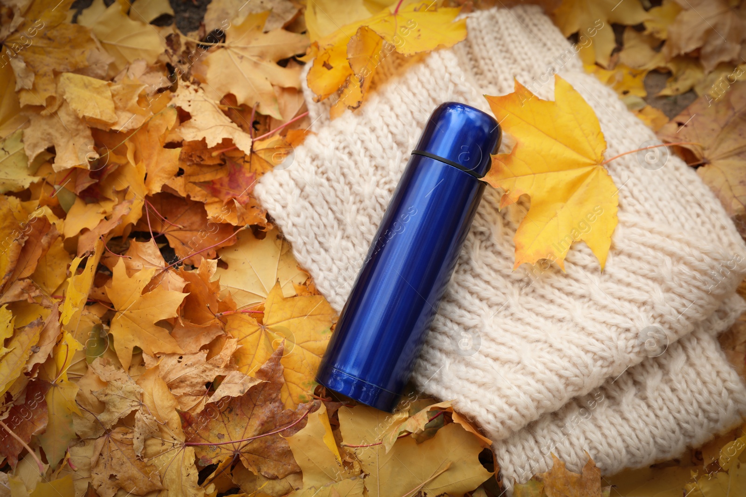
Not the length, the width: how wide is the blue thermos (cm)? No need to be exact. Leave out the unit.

7

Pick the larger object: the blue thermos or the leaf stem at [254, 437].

blue thermos

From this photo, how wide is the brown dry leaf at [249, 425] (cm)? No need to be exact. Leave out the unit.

10

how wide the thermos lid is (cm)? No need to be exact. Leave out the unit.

6

